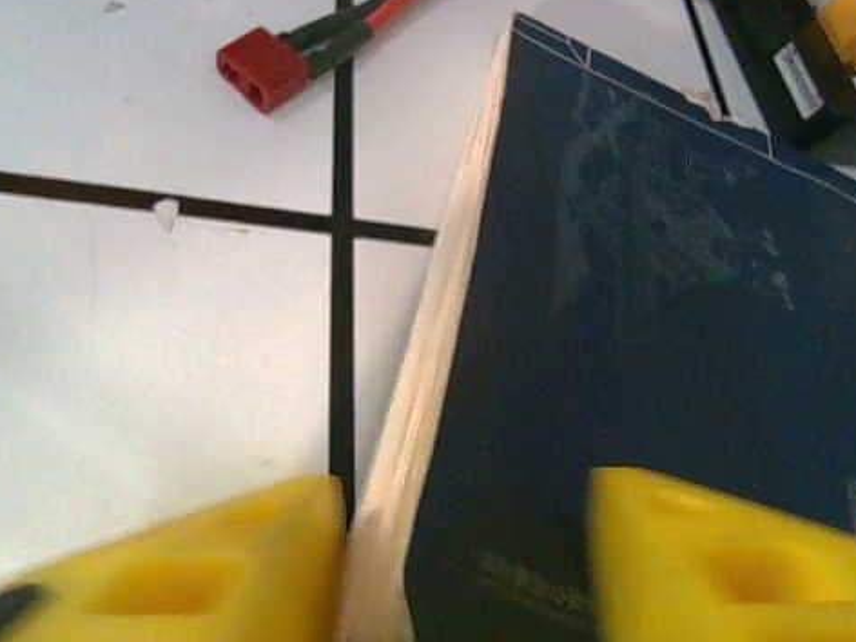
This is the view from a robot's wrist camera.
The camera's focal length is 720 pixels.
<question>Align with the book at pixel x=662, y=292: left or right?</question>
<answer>right</answer>
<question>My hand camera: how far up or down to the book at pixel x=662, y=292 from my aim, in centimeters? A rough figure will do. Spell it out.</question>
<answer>up one centimetre</answer>
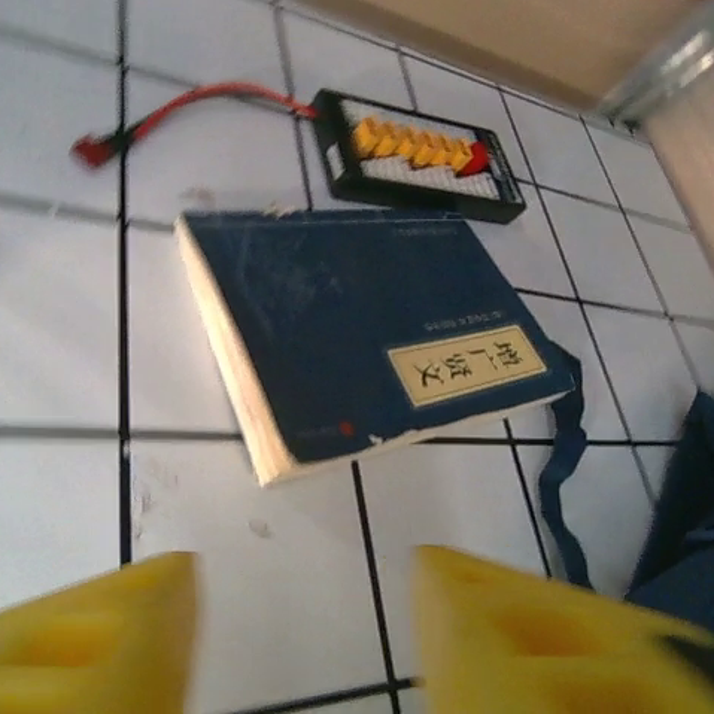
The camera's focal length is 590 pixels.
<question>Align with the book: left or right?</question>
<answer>right</answer>
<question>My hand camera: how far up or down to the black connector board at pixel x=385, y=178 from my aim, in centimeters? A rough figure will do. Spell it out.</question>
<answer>up two centimetres</answer>
